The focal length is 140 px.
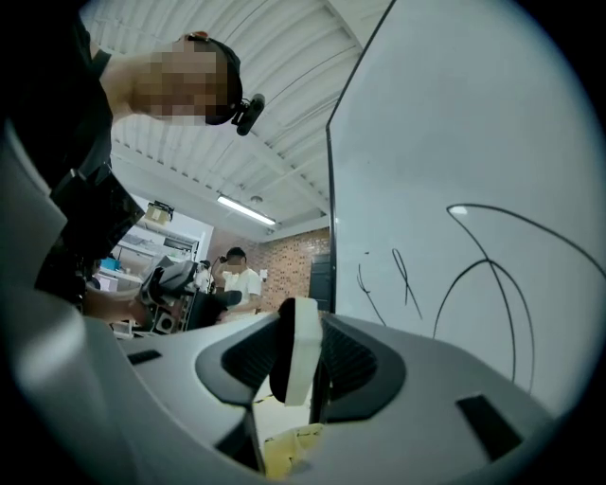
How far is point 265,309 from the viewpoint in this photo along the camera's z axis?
3.141 m

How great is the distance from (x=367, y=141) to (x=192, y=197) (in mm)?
3335

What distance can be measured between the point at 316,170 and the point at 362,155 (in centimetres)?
204.6

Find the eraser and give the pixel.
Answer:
(297, 350)

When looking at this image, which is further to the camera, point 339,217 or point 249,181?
point 249,181

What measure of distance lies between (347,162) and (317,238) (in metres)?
2.659

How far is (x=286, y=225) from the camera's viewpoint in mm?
3568

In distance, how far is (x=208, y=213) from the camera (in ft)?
9.054

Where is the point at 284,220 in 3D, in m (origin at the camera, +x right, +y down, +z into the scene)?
(-0.419, -0.536, 3.595)

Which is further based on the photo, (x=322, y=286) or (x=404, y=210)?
(x=322, y=286)

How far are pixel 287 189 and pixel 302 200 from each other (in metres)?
0.421

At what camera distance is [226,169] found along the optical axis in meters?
1.984

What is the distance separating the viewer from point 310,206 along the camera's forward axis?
2945 millimetres

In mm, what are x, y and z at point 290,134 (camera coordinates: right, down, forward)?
(-128, -1261, 1473)

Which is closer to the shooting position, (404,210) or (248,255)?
(404,210)

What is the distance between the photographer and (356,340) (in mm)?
69

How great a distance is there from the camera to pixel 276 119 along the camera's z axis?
1290mm

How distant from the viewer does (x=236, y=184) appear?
7.668 ft
